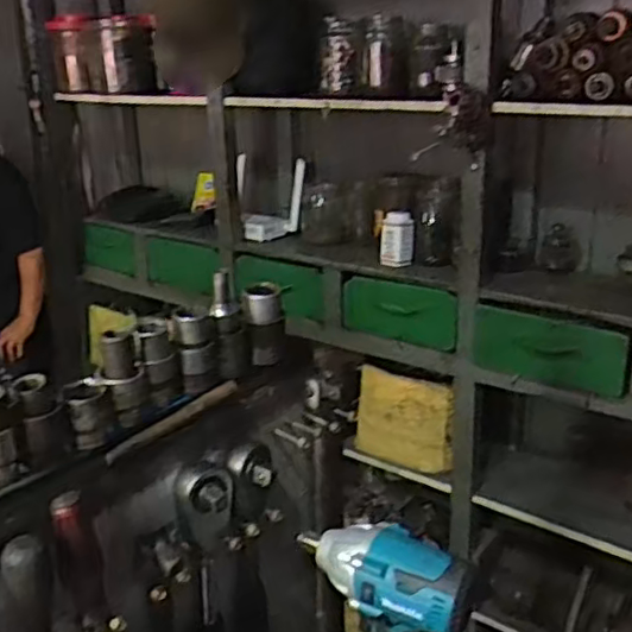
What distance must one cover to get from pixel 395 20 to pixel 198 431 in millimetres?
1074

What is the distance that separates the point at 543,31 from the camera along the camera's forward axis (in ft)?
4.243

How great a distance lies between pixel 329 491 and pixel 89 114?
1817 millimetres

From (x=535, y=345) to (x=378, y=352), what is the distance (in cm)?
37.3

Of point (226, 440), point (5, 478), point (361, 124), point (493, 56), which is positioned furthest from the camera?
point (361, 124)

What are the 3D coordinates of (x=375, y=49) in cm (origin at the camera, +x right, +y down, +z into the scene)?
(11.4, -50.7, 137.4)

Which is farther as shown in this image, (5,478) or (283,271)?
(283,271)

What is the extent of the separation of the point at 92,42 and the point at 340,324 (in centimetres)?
97.8

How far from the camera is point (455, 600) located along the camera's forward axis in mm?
533

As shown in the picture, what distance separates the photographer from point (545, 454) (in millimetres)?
1618

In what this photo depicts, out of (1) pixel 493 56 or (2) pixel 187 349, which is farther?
(1) pixel 493 56

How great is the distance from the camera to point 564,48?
122.6 cm

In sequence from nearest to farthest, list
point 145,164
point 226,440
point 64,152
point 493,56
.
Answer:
point 226,440 < point 493,56 < point 64,152 < point 145,164

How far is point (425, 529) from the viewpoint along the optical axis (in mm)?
1720

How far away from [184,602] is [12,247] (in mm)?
1971

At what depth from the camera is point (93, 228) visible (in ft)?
6.745

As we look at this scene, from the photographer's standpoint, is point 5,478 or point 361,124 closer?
point 5,478

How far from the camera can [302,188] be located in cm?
175.5

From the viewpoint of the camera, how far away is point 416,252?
59.38 inches

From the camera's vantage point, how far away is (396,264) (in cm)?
149.6

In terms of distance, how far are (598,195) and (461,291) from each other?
34.1 cm

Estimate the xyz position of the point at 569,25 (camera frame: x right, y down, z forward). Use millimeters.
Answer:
(431, -493, 1214)

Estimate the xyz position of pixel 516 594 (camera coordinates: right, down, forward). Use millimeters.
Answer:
(434, 604, 1564)
